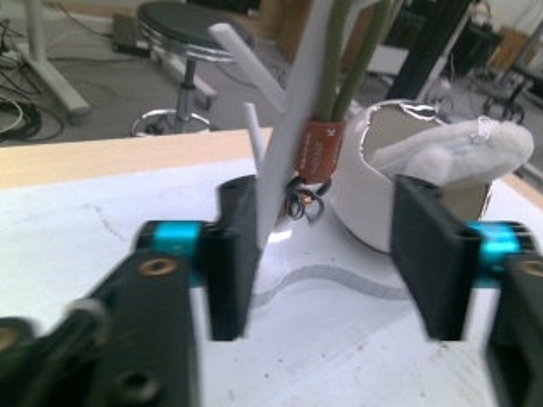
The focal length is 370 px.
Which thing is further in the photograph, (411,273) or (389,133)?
(389,133)

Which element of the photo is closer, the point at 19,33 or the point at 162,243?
the point at 162,243

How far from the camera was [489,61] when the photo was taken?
11.339 ft

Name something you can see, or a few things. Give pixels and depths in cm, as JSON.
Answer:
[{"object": "glossy white bowl", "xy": [367, 207], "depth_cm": 26.5}]

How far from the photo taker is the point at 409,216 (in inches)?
3.80

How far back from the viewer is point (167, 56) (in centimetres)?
186.1

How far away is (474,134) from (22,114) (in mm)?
1477

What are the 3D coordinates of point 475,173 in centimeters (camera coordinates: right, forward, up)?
(13.6, 23.6, 2.0)

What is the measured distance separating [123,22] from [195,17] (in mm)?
1256

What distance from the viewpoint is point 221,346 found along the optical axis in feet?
0.73

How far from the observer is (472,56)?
3.31 metres

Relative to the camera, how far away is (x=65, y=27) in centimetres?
189.1

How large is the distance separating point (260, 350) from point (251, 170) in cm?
18.4

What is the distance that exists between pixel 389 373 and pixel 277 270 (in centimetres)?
10.2

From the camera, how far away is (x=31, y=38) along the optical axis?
4.747 feet

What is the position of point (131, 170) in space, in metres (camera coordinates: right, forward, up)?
(-0.120, 0.325, 0.028)

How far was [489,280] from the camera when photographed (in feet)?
0.25

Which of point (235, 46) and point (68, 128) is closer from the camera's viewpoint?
point (235, 46)
